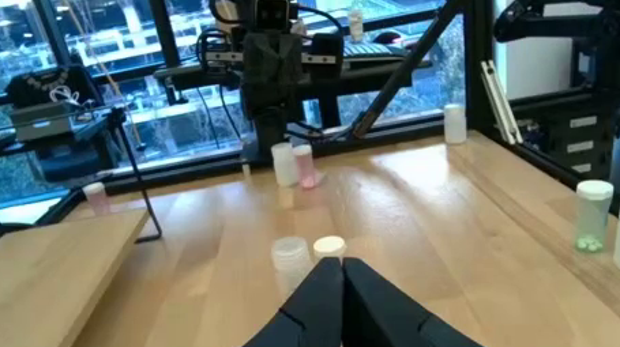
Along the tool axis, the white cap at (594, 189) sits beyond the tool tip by 26.4 centimetres.
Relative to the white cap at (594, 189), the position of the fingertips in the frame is lower.
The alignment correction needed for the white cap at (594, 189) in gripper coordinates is 24.3 centimetres to the right and 6.3 centimetres down.
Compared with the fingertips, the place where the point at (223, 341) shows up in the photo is lower.
